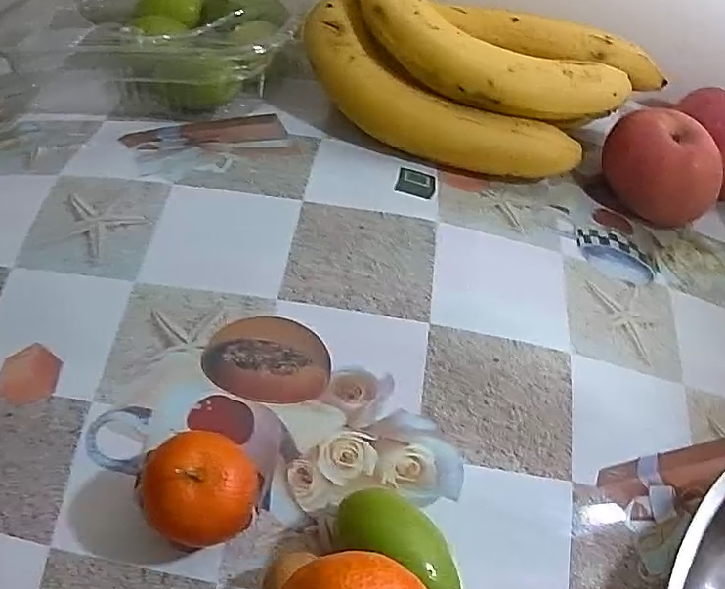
> The spot at pixel (708,538) — depth (centimetres)?
19.7
> Give me the direct distance from the spot at pixel (701,453) to the spot at pixel (287,313). Answer in centimetres.
19.8
> Distance of the spot at pixel (701,453) from camera < 10 centimetres?
no
> Please verify whether the lens is less than 20 centimetres from the spot at pixel (326,237).
no
> How much distance separates the camera from the spot at pixel (56,328) (centimetres)?
23.8
> I need to know which is nearer the camera, the spot at pixel (287,313) or the spot at pixel (167,73).
spot at pixel (287,313)
> What's the depth to the spot at pixel (479,130) (centimetres)?
30.8
